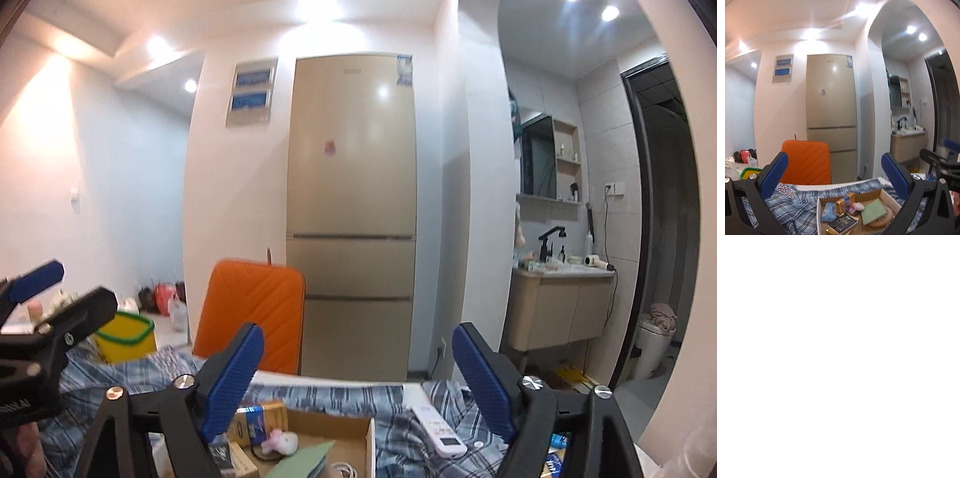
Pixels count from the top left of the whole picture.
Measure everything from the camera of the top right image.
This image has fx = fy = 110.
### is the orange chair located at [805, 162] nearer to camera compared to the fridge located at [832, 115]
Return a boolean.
true

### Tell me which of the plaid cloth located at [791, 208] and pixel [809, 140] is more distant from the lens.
pixel [809, 140]

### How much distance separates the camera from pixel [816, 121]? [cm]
105.8

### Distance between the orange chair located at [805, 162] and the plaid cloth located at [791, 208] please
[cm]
38.4

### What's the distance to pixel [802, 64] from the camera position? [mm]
1530

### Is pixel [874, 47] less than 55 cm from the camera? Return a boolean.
false

